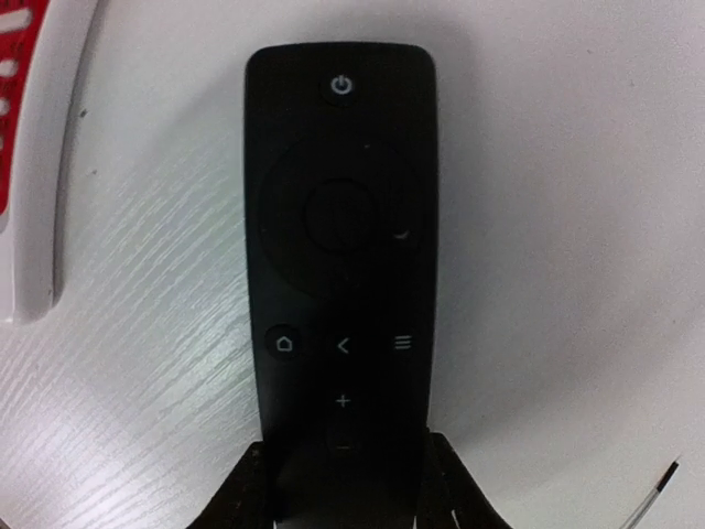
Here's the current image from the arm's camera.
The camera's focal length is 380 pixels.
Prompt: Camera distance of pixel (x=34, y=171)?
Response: 71 millimetres

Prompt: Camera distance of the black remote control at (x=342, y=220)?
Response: 69 millimetres

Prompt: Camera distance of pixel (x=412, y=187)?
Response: 68 millimetres

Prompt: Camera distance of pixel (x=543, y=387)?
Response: 92 millimetres

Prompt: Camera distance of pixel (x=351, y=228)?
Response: 69 millimetres

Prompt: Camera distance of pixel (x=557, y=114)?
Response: 79 millimetres

